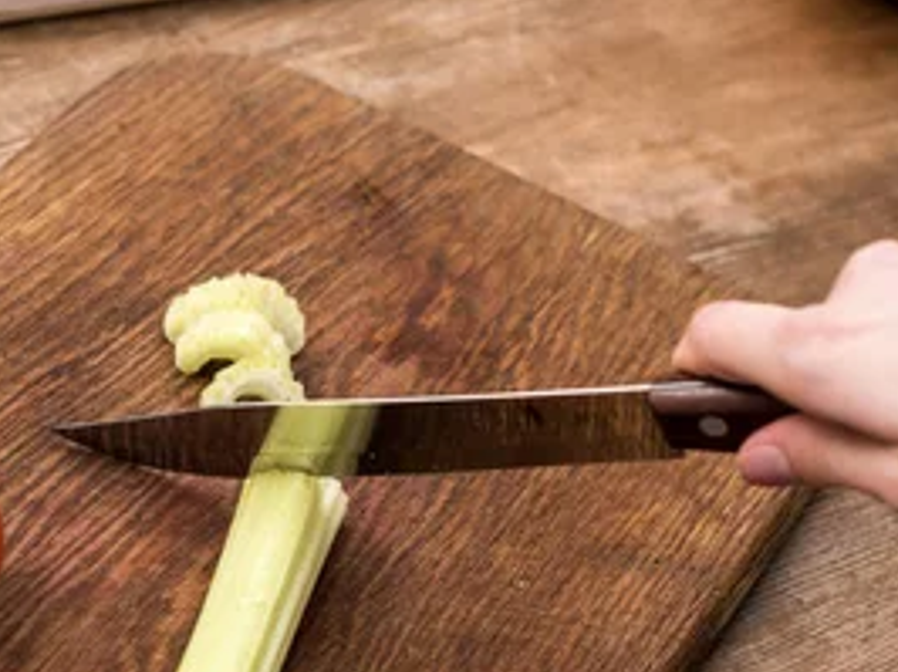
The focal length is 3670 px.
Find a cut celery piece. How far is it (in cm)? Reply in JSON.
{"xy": [238, 302], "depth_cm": 106.1}
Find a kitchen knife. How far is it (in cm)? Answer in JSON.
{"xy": [440, 433], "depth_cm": 100.5}
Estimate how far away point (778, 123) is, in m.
1.25
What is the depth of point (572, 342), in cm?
110.3
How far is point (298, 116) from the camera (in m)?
1.16
